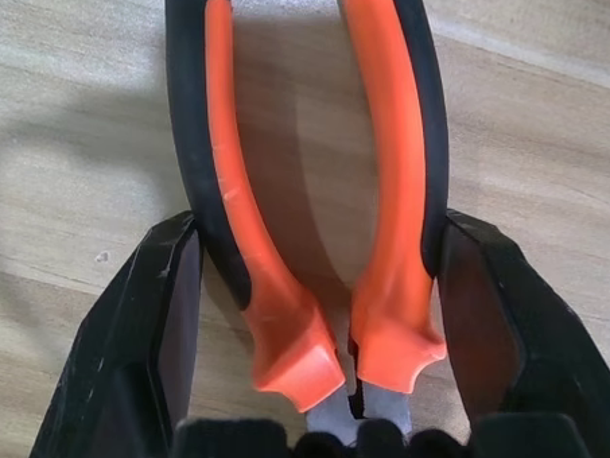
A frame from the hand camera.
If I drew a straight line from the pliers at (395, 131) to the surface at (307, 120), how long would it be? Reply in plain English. The straight-line distance between the pliers at (395, 131) and the surface at (307, 120) is 0.8 in.
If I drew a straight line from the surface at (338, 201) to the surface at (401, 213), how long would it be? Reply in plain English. In the real scene, the surface at (338, 201) and the surface at (401, 213) are separated by 0.7 in, point to point.
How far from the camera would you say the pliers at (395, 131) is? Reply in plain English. The z-distance from the camera to the pliers at (395, 131) is 4.1 in.
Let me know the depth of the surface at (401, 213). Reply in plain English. The estimated depth of the surface at (401, 213) from the camera is 4.3 in.
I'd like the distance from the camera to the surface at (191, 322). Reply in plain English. In camera coordinates, the surface at (191, 322) has a depth of 4.1 in.
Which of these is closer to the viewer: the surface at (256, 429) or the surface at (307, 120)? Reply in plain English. Of the surface at (256, 429) and the surface at (307, 120), the camera is closer to the surface at (256, 429).
